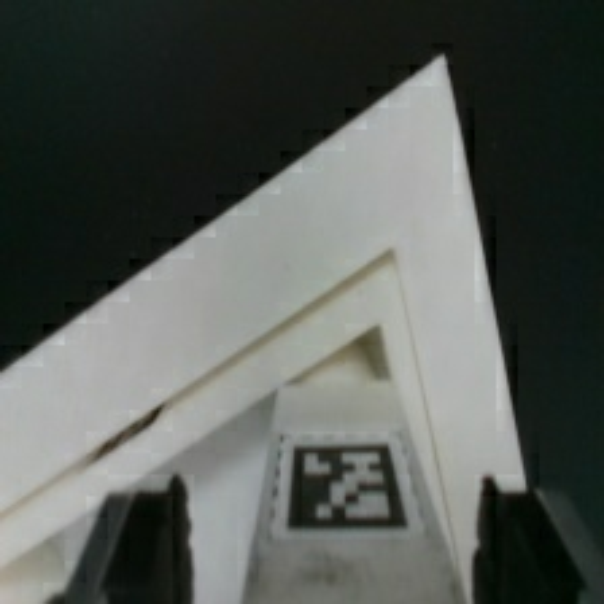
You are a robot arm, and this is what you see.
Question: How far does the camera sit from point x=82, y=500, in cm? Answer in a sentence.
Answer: The camera sees point x=82, y=500 at a depth of 12.0 centimeters.

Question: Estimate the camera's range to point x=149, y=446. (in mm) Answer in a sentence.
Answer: From the lens, point x=149, y=446 is about 117 millimeters away.

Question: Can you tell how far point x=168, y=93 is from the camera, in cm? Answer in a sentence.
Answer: The camera sees point x=168, y=93 at a depth of 13.3 centimeters.

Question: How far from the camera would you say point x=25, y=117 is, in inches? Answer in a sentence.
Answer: The distance between the lens and point x=25, y=117 is 5.3 inches.

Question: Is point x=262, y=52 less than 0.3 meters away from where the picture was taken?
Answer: yes

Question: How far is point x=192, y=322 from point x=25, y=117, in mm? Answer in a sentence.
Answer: The segment joining point x=192, y=322 and point x=25, y=117 has a length of 72 millimeters.

